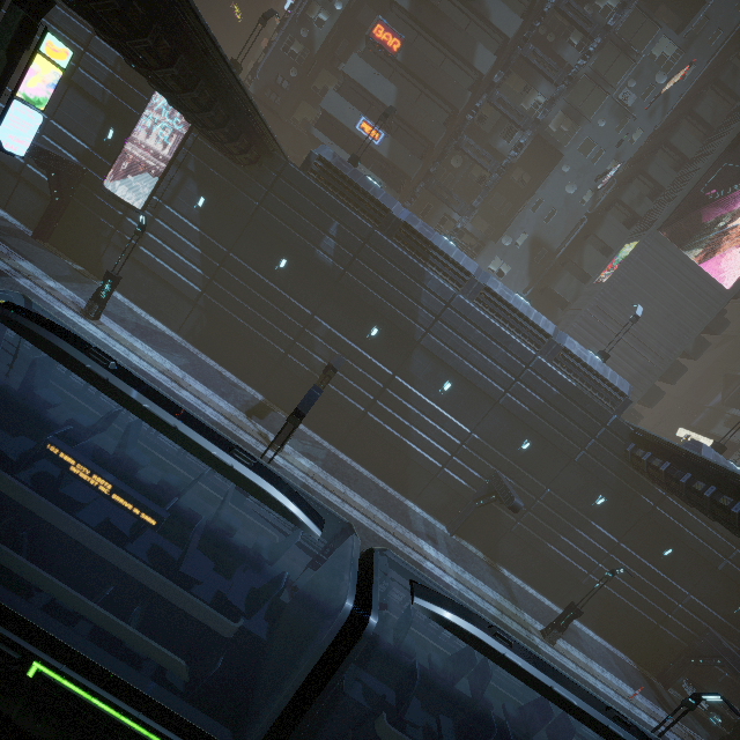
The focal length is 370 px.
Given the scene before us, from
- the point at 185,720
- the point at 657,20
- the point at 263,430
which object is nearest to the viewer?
the point at 185,720

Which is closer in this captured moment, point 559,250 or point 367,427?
point 367,427

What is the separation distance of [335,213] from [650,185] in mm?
31087

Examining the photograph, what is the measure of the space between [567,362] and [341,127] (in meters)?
24.4

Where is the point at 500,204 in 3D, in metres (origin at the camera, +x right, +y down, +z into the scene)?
(12.86, -16.41, 36.59)

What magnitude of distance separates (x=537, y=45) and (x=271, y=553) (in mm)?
41831

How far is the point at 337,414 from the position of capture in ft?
75.2

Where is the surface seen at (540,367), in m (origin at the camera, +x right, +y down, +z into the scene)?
(10.07, -0.17, 21.84)

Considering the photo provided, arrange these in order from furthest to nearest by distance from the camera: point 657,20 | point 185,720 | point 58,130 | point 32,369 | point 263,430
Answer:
point 657,20 > point 58,130 > point 263,430 > point 32,369 > point 185,720

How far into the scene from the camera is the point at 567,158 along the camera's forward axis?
3152 centimetres

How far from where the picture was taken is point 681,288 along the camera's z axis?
31.5 metres

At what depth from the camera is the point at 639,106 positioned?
30.7 metres

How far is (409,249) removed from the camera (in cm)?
2145

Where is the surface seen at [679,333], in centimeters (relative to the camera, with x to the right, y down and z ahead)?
(2683, -316, 3209)

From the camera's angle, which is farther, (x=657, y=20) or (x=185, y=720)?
(x=657, y=20)

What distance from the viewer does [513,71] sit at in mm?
30609

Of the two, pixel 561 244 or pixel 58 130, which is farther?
pixel 561 244

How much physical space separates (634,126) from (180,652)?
143 feet

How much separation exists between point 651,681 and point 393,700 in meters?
28.6

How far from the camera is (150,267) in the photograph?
851 inches

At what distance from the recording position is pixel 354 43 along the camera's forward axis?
30.6 meters

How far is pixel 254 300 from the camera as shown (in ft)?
71.3

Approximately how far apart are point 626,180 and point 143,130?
40.0 metres
